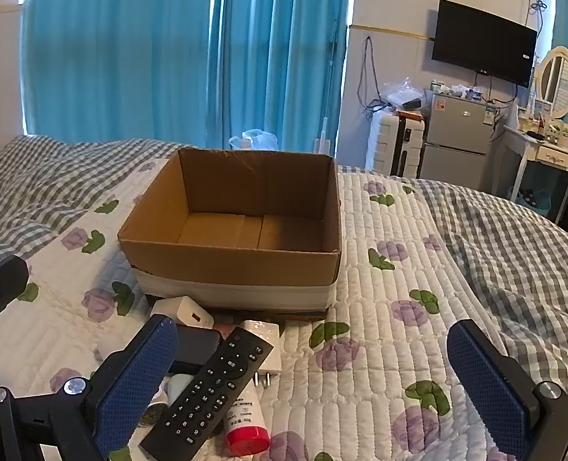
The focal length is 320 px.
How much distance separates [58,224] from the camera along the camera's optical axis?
1.284 feet

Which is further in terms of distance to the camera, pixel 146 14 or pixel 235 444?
pixel 146 14

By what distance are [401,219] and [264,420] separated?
0.38m

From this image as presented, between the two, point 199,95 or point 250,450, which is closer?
point 250,450

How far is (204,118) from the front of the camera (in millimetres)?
2178

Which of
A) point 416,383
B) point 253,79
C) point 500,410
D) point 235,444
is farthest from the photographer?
point 253,79

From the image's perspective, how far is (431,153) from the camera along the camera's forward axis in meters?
1.69

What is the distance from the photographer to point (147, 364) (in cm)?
8.4

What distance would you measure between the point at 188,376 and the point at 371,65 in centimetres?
211.7

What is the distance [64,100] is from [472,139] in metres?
2.06

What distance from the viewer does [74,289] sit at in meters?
0.32

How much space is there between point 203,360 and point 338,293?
7.05 inches

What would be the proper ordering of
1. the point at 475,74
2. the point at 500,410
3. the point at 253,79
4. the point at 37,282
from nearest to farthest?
the point at 500,410 → the point at 37,282 → the point at 475,74 → the point at 253,79

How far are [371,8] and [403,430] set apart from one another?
7.323 ft

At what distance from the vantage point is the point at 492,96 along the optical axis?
171.7 cm

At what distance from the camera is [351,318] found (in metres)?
0.34

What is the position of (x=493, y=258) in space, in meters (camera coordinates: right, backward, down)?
(0.309, -0.409, 0.044)

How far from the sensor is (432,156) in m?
1.70

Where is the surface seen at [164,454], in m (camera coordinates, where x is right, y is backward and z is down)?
(-0.099, -0.200, 0.177)

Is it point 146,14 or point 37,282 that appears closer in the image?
point 37,282

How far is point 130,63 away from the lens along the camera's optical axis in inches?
50.17

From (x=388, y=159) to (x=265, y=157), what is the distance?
1486 millimetres

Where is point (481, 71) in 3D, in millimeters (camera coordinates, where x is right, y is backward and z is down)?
(1256, -1634, -1039)
